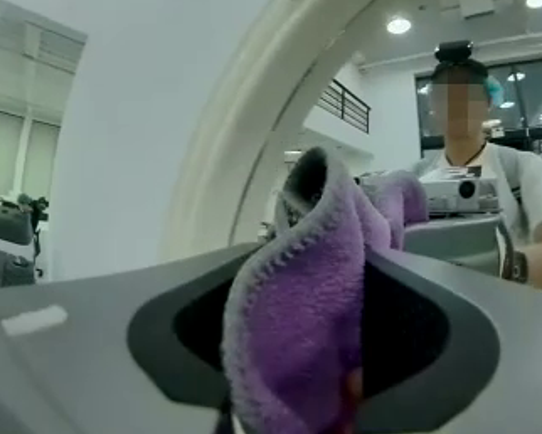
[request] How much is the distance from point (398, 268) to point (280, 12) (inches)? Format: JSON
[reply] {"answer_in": 6.3}
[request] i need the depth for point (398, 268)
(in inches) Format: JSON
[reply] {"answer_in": 3.2}
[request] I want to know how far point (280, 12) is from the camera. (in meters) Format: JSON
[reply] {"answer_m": 0.128}
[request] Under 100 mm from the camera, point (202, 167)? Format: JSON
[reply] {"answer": false}
